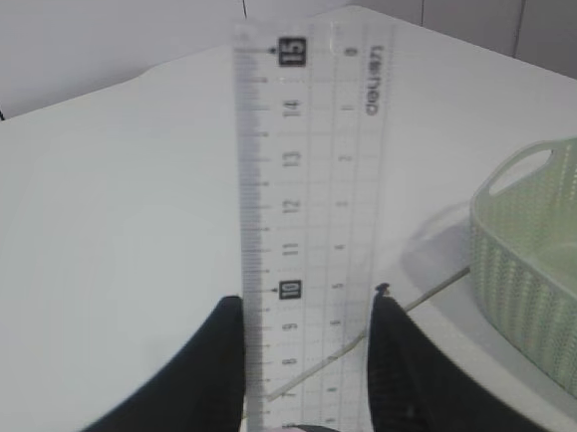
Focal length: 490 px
- front-most of the point at (420,10), the ruler at pixel (312,230): ruler at pixel (312,230)
- 3D dist the point at (472,60) to the ruler at pixel (312,230) (centimeters): 65.3
- distance from camera to the point at (472,60) (centimeters): 67.0
- range to the point at (99,348) (centimeters): 37.5
- the point at (552,88) z distance from camera (centimeters): 59.1
- farther from camera (the point at (27,312) vs the point at (561,431)): point at (27,312)
